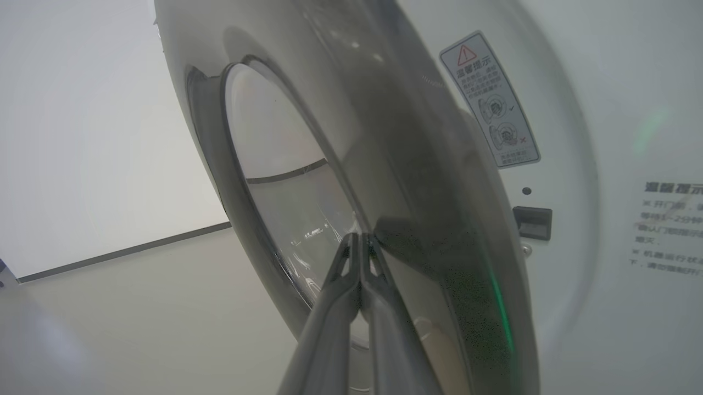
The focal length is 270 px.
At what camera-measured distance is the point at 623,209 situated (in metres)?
0.136

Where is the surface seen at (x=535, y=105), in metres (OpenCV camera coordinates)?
(0.106, -0.064, 0.149)

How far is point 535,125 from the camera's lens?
0.153 meters

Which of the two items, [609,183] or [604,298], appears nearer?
[609,183]

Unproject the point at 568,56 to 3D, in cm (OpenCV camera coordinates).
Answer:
(10.8, -7.9, 12.6)

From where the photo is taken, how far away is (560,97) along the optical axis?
5.43 inches

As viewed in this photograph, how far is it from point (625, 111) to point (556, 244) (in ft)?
0.299

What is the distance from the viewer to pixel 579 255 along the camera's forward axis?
0.550 feet

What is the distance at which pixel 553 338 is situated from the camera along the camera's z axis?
201 millimetres

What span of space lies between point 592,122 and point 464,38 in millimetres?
84

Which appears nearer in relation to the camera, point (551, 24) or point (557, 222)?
point (551, 24)

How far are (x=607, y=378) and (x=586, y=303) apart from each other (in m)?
0.056

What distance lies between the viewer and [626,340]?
6.01 inches

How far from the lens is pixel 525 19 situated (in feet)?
0.434

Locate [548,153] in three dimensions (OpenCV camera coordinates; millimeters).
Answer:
(119, -38, 155)

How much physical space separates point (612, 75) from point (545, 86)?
0.032 m

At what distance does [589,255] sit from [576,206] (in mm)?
34

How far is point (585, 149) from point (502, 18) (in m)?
0.084

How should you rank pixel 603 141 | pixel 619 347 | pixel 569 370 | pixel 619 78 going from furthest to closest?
pixel 569 370
pixel 619 347
pixel 603 141
pixel 619 78

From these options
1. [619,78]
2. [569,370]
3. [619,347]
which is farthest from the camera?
[569,370]

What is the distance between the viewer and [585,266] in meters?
0.166

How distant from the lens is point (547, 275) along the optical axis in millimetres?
189

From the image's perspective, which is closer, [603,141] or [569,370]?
[603,141]
